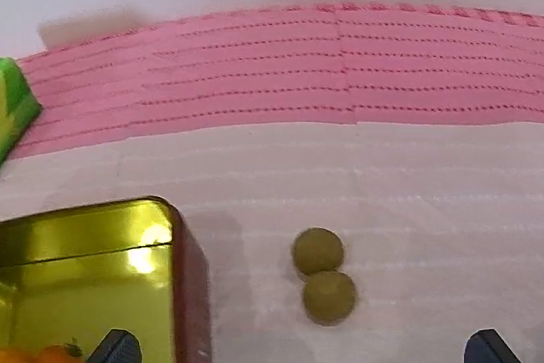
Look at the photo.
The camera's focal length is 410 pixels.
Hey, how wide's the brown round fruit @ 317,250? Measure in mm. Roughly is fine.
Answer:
roughly 24 mm
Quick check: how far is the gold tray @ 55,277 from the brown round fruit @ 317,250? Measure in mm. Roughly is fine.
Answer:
roughly 154 mm
